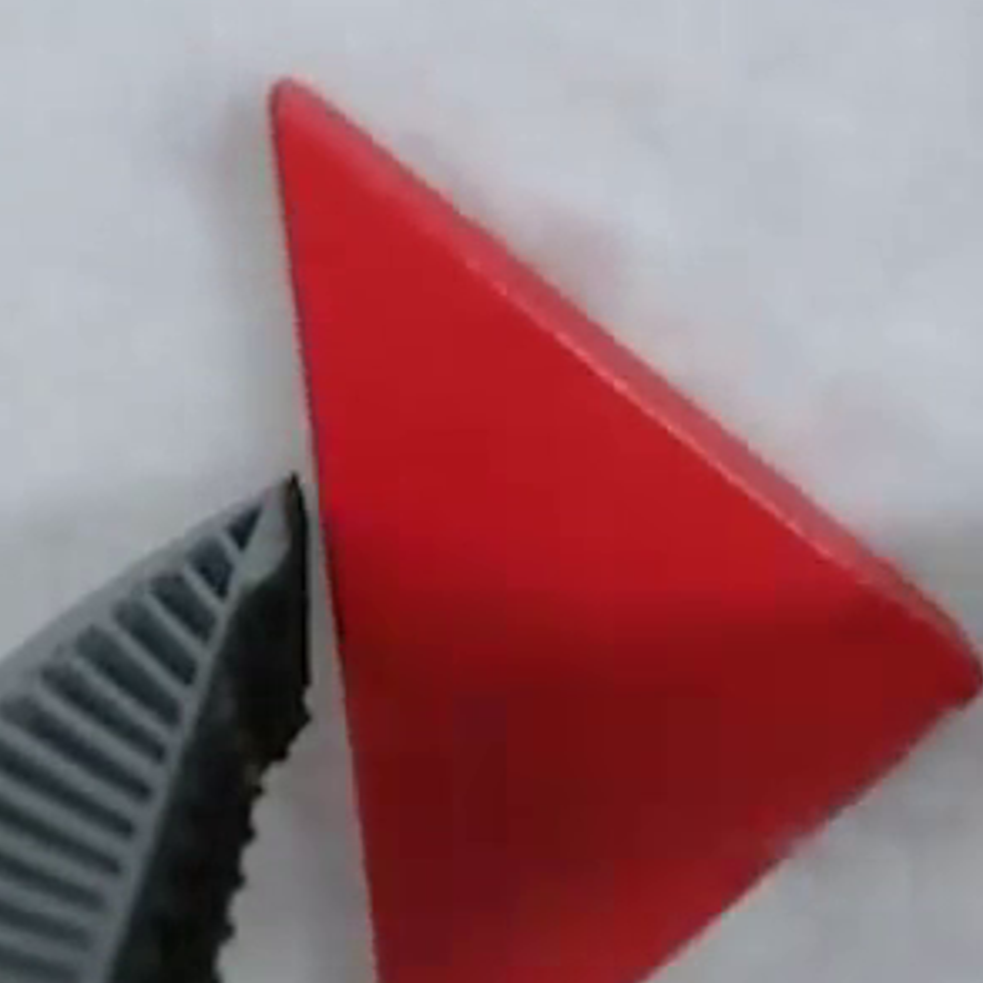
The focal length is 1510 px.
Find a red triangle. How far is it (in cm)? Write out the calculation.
Position in the image: (625, 662)
Endpoints: (334, 585), (833, 523)
Size in pixels = √((833 - 334)² + (585 - 523)²) = 503 px
Real size ≈ 3.9 cm
Distance = focal length × real size / size in pixels = 1510 × 3.9 / 503 = 11.7 cm
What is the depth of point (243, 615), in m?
0.106
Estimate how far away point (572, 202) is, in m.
0.115
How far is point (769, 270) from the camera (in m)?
0.116
